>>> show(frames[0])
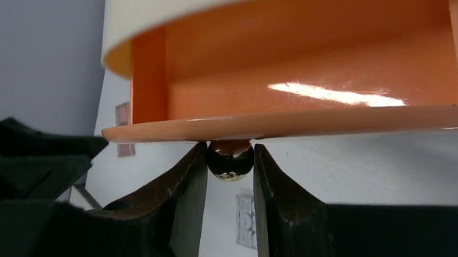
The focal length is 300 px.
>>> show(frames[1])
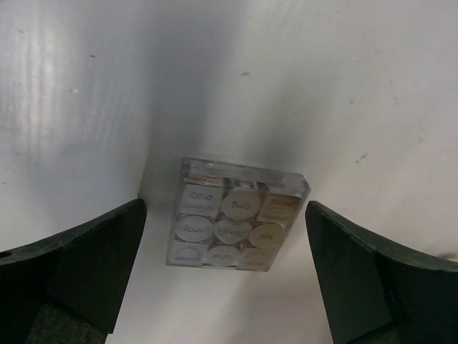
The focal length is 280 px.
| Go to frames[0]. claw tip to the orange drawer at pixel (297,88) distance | 0.05 m |
